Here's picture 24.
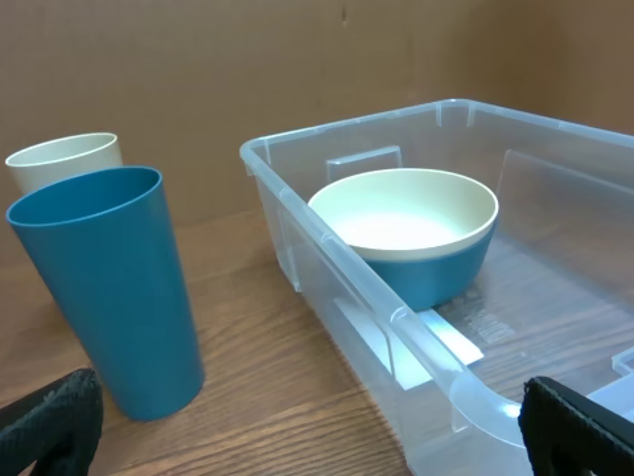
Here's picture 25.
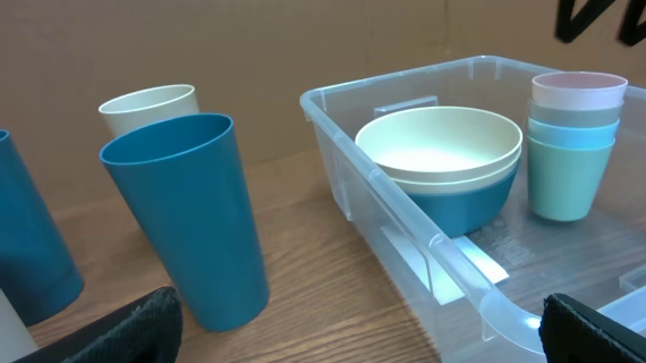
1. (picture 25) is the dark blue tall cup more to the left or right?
Left.
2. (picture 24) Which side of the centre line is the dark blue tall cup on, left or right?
Left.
